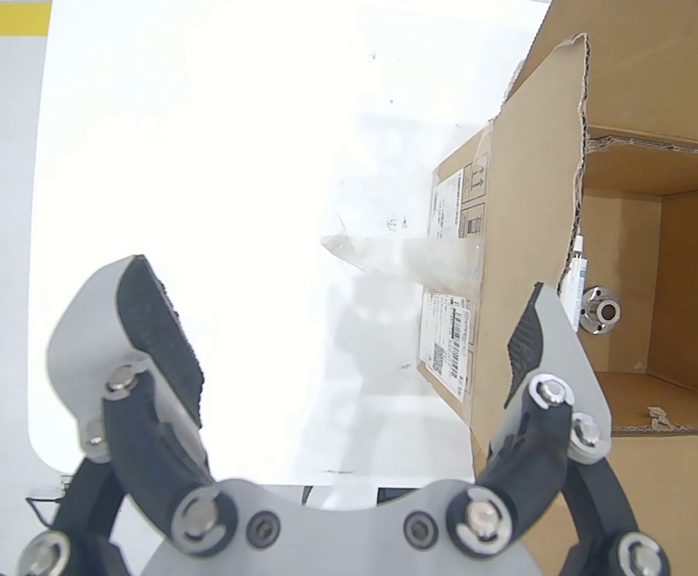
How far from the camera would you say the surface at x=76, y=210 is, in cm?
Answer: About 39.6 centimetres.
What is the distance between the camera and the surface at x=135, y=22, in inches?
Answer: About 15.1 inches.
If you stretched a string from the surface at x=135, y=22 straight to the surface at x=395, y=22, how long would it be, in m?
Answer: About 0.296 metres.
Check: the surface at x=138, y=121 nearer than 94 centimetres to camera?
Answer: Yes.
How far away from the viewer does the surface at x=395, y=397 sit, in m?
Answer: About 0.443 metres.
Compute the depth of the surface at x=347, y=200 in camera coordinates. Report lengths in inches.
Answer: About 16.5 inches.
